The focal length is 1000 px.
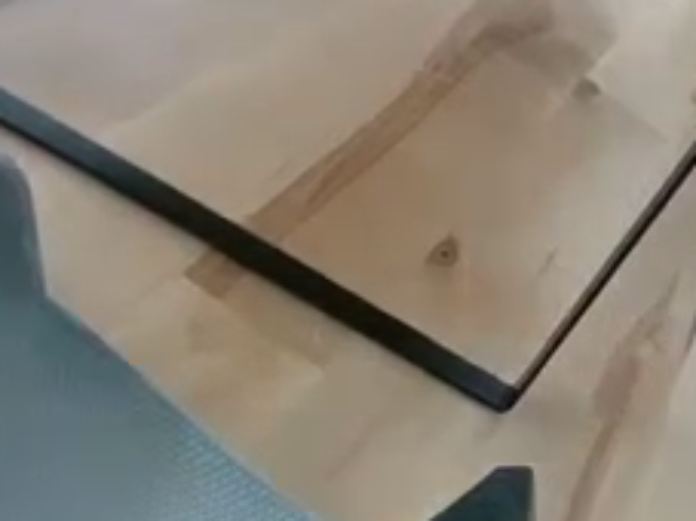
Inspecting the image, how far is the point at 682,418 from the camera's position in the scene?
0.869ft

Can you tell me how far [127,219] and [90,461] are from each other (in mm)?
69

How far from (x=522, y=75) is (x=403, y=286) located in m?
0.131

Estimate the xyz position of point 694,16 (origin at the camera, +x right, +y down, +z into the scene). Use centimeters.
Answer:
(16.4, -11.7, 45.8)

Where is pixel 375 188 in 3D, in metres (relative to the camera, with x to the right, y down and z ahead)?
(0.009, -0.021, 0.297)

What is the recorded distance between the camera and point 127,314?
221 millimetres

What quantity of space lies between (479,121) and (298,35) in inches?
2.50

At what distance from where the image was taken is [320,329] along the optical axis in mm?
244

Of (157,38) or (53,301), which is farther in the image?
(157,38)

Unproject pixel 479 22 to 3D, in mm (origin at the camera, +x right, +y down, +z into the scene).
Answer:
(51, -90, 383)

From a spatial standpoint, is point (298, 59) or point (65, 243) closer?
point (65, 243)

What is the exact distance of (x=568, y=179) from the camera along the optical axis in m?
0.334

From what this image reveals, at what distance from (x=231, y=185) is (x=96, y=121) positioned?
0.036 meters

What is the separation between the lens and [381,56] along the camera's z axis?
1.115ft

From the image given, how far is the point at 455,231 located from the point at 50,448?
0.139 m

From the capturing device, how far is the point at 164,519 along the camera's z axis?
0.630 feet

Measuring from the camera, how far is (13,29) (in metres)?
0.285

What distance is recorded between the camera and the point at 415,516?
215mm

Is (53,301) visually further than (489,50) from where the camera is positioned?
No

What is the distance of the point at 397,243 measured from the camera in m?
0.282

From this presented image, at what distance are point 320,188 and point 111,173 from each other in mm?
56
